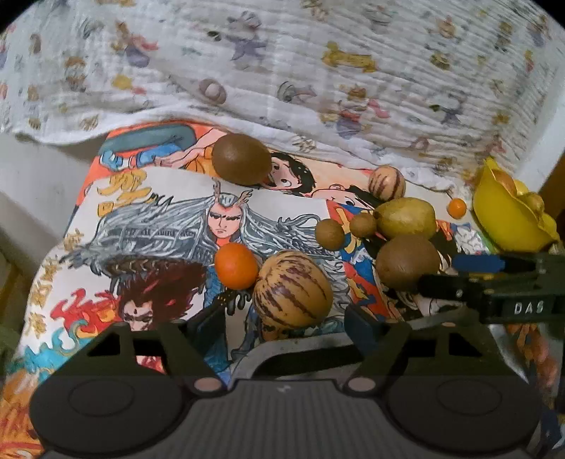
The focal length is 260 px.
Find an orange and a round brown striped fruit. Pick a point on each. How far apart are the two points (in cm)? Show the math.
Orange: pixel (236, 267), depth: about 17.7 cm
Round brown striped fruit: pixel (293, 295), depth: about 15.0 cm
Gap in the image plane: about 4.1 cm
Depth gap = 17.7 - 15.0 = 2.7 cm
Straight-line distance = sqrt(gap in the image plane^2 + depth gap^2) = sqrt(4.1^2 + 2.7^2) = 4.9 cm
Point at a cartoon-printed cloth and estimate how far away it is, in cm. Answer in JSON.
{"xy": [428, 88], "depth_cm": 27.6}
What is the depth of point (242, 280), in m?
0.179
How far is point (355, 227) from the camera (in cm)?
25.9
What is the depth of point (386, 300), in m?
0.222
